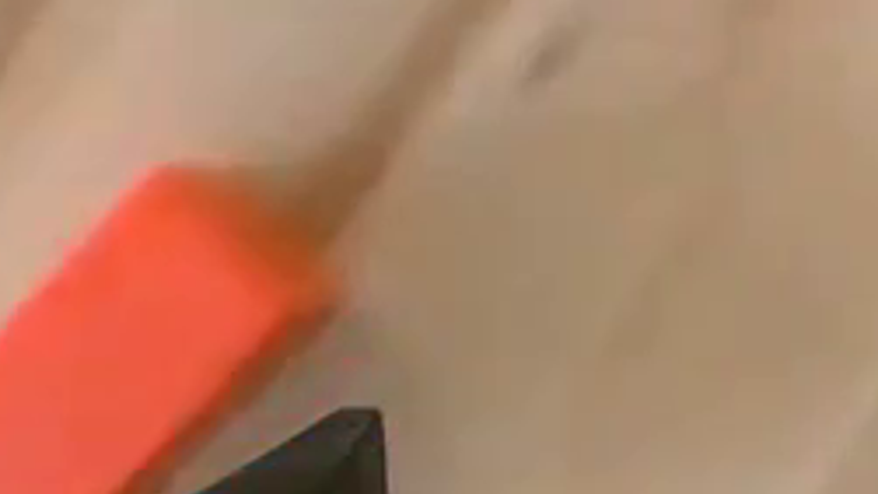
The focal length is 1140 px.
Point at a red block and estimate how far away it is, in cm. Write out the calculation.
Location: (127, 352)
Endpoints: (18, 313), (166, 456)
Size in pixels = sqrt((166 - 18)**2 + (456 - 313)**2) = 206 px
True size ~ 2.9 cm
Distance from the camera = focal length * true size / size in pixels = 1140 * 2.9 / 206 = 16.0 cm
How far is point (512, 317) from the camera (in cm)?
18.5
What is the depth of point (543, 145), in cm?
18.3
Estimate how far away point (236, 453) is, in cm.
18.8
